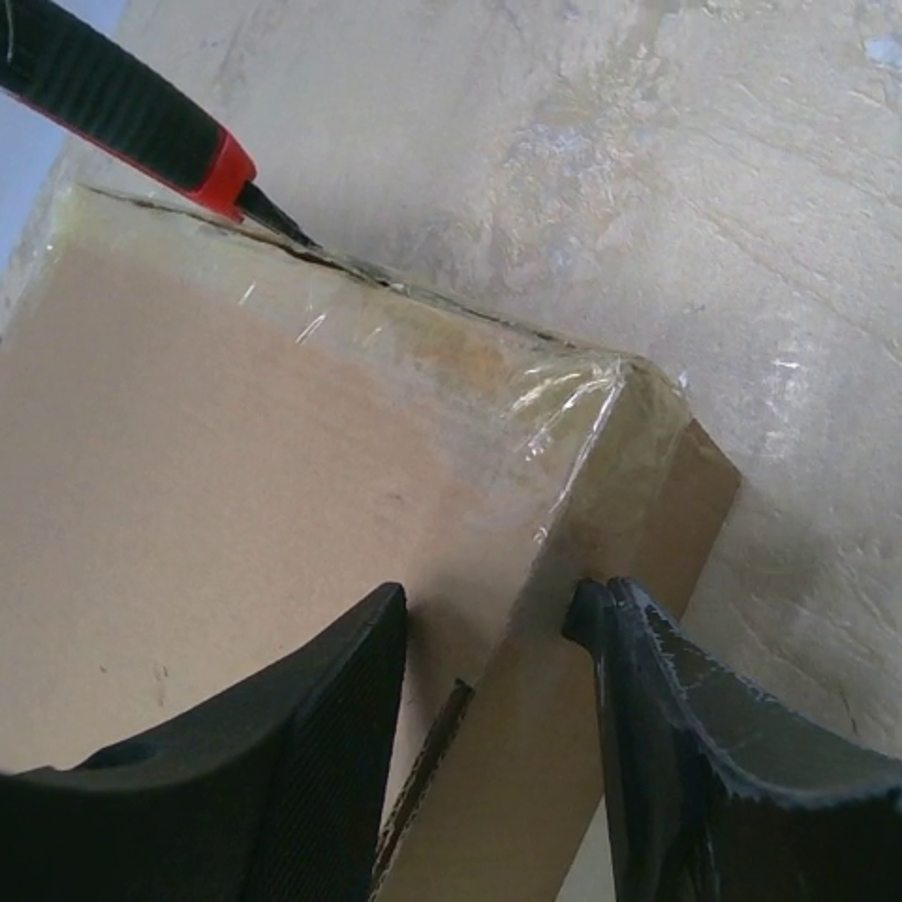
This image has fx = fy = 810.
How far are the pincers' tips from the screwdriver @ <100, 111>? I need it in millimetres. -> 109 mm
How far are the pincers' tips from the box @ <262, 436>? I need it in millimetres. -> 76 mm
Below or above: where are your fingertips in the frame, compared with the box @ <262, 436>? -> below
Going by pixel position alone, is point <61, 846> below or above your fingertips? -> below
